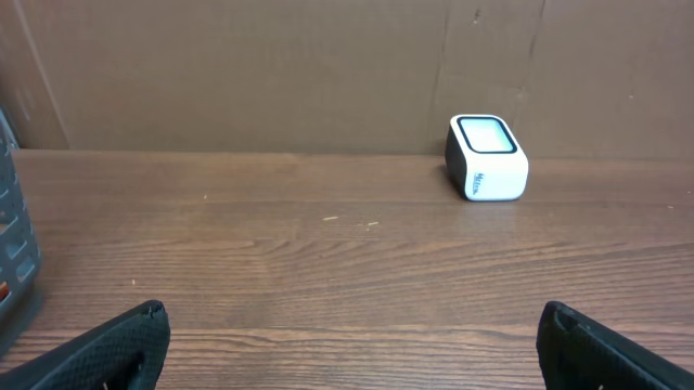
how far ahead of the gripper tips is the grey basket seen at x=20, y=254 along its axis
No need to be exact. Spell it out.
=> one hundred forty-five millimetres
Where does the grey basket seen at x=20, y=254 sit laterally compared with the fingertips? No need to be exact. Spell it out.
=> two hundred forty-six millimetres left
